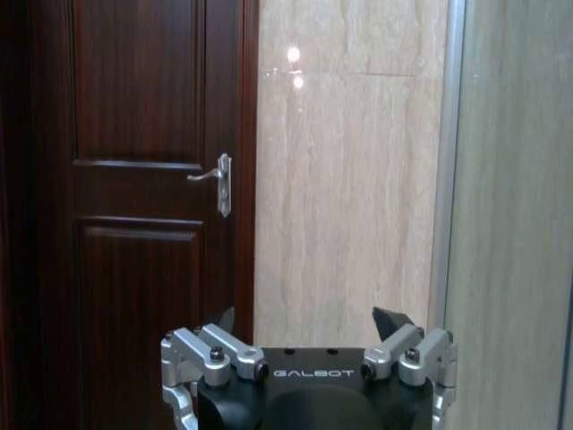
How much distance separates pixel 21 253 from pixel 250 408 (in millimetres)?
1169

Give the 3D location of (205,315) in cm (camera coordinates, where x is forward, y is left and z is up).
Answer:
(97.4, 28.7, -24.8)

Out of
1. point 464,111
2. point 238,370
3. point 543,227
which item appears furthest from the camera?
point 464,111

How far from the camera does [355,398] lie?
0.12m

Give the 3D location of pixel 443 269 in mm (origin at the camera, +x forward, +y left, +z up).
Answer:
(799, -426, -107)

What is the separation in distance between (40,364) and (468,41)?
5.070 ft

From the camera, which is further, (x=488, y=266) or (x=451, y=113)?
(x=451, y=113)

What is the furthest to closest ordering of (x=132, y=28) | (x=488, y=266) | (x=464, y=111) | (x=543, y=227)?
(x=132, y=28), (x=464, y=111), (x=488, y=266), (x=543, y=227)

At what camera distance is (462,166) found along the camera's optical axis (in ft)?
2.53

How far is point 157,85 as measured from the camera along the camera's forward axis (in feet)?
3.07

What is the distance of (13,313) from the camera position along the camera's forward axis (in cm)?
90.3

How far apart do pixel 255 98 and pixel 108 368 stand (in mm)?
867

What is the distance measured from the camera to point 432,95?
81.0cm

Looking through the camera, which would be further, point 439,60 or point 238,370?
point 439,60

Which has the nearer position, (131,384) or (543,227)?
(543,227)

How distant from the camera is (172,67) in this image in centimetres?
93.0

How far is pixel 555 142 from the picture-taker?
480 millimetres

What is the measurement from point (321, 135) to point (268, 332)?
1.525ft

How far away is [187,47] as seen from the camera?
0.92m

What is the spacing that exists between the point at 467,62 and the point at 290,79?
1.558 feet

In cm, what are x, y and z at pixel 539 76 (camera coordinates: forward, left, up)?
(53.4, -46.2, 19.6)

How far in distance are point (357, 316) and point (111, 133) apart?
2.974ft

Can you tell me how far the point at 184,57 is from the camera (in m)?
0.93
